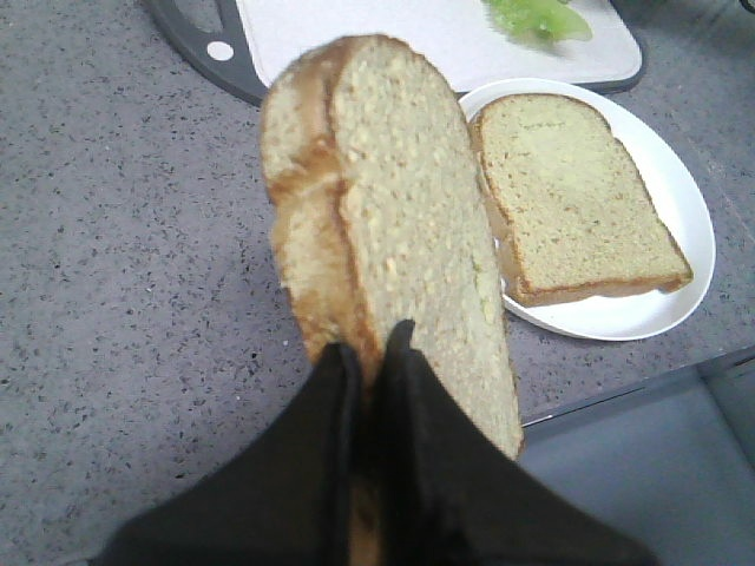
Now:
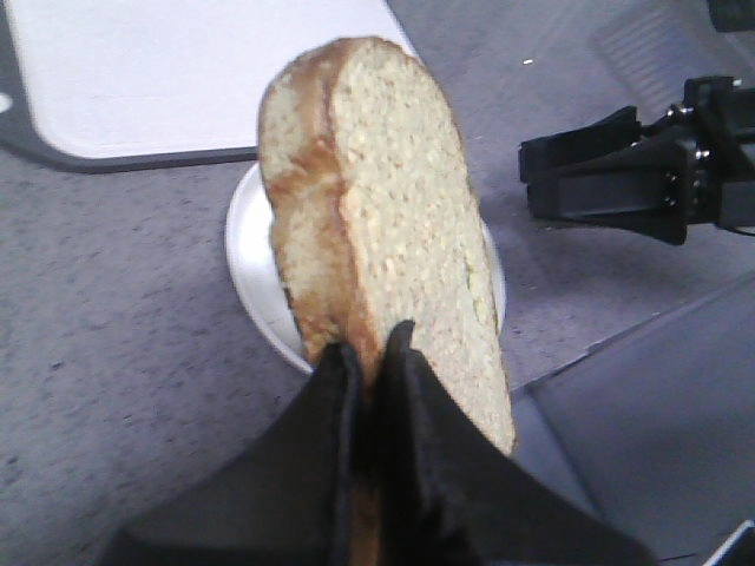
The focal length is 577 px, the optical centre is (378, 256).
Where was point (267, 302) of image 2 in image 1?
hidden
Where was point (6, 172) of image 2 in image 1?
[229, 113]
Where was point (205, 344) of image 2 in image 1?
hidden
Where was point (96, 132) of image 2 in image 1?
hidden
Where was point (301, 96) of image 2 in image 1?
moved
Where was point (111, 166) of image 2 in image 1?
hidden
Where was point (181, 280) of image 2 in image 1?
hidden
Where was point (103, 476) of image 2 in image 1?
hidden
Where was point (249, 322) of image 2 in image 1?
hidden
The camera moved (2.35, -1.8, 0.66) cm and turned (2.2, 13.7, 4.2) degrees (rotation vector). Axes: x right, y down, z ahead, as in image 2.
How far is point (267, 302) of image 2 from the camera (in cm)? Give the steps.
Same point in image 1: hidden, so can't triangulate
Estimated depth ≈ 31.9 cm
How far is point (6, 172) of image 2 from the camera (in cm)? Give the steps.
Same point in image 1: (229, 113)
Lens distortion: small
Corrected for the turn = (229, 113) rotated by (-2.2, -13.7, -4.2) degrees = (60, 141)
Disparity in x = 60 − 6 = 54 px
Pixels from centre = 60 − 378 = -318 px
Depth = (focal length × move right − pixels from centre × move ahead) ÷ disparity = (577 × 2.35 − (-318) × 0.66) ÷ 54 = (1355.95 − (-209.88)) ÷ 54 = 1565.83 ÷ 54 = 29.0 cm
